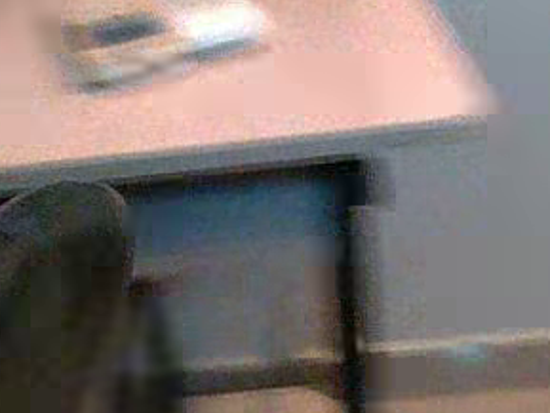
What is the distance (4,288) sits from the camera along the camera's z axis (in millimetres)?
71

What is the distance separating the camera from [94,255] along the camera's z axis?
87mm

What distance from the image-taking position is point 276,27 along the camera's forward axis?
1.490 ft

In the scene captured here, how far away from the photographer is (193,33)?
42.0cm

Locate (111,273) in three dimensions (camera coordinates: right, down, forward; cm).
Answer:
(-1.9, 0.8, 9.4)

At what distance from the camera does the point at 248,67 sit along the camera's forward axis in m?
0.41

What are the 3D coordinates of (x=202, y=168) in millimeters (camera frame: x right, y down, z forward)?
(-33, -18, 361)

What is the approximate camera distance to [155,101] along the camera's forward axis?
1.283 feet

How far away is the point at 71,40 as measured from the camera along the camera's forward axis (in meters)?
0.46

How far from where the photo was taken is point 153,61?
41.2 cm

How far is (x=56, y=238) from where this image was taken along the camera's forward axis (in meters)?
0.08

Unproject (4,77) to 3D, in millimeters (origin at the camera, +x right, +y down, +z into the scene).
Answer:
(-150, -72, 429)
